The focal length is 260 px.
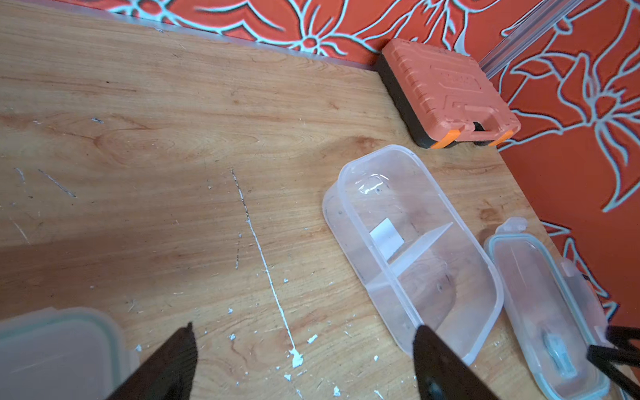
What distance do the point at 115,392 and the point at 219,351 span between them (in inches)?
6.15

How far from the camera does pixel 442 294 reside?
0.34 m

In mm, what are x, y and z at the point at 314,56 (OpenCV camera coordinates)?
(-11, -228, 438)

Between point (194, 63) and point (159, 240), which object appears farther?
point (194, 63)

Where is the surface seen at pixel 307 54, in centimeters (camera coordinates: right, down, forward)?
(-2.3, -23.3, 44.1)

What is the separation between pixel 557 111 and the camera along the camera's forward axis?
0.56 metres

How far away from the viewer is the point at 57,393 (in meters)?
0.15

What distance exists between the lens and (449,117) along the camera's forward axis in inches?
16.52

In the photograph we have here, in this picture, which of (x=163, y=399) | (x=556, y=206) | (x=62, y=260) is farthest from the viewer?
(x=556, y=206)

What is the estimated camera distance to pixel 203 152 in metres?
0.26

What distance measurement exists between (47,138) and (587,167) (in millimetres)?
798

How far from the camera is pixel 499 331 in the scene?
1.184 ft

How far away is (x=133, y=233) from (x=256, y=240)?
10.2cm

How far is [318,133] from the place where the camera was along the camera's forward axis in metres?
0.35

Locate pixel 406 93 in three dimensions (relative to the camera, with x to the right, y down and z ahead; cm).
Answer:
(14.0, -16.6, 44.1)

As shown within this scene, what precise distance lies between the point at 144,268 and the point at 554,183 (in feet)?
2.40

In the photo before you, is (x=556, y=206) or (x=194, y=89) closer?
(x=194, y=89)

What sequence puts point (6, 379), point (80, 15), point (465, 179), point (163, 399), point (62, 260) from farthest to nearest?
point (465, 179) → point (80, 15) → point (62, 260) → point (6, 379) → point (163, 399)

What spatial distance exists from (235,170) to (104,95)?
0.14m

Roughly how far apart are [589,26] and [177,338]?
75.8 cm

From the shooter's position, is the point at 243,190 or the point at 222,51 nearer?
the point at 243,190

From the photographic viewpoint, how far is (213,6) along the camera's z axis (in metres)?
0.33

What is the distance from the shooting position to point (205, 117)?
0.920 ft
